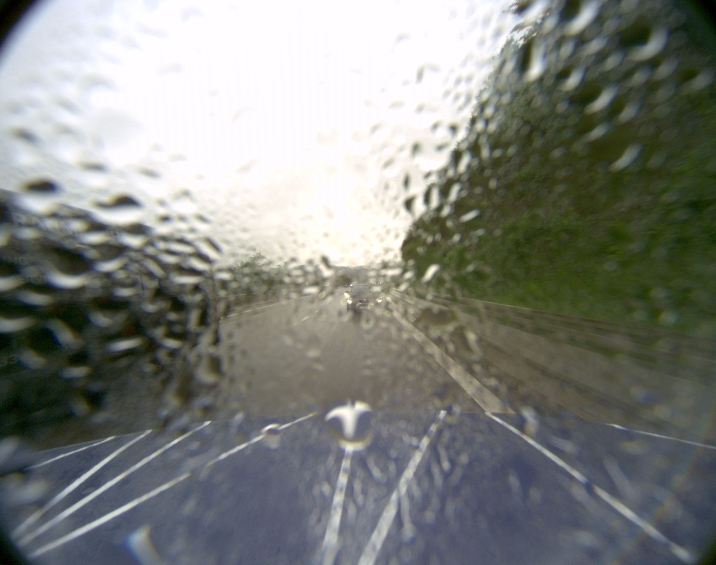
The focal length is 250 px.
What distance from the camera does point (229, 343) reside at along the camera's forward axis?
7.03 metres

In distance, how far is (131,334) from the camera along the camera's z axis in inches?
142

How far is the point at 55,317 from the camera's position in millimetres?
2761

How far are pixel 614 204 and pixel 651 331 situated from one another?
5.93 meters

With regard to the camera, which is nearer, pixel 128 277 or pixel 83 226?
pixel 83 226

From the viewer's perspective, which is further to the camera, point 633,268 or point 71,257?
point 633,268

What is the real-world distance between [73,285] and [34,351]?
2.66 feet

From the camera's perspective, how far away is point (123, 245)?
12.2 feet

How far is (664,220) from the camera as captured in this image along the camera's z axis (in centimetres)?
596

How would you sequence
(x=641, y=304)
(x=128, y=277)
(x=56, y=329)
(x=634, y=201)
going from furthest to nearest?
(x=634, y=201) → (x=641, y=304) → (x=128, y=277) → (x=56, y=329)

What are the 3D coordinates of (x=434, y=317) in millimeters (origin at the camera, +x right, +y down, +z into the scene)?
(2420, 1029, 8142)

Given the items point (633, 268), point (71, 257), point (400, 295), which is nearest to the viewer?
point (71, 257)

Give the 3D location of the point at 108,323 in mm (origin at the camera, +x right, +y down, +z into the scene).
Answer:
(-3267, 497, 3281)

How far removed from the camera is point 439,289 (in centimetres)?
1584

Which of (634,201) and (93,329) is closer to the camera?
(93,329)

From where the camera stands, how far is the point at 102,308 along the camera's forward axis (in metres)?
3.26

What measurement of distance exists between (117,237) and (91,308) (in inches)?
42.1

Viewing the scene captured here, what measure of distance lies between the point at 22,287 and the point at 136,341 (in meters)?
1.43

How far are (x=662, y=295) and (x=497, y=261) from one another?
5.45m

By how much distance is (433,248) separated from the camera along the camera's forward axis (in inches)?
1272

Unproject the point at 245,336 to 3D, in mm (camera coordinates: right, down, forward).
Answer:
(-3612, 1635, 8008)

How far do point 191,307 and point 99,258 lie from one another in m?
1.94

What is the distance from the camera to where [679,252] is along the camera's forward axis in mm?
5420
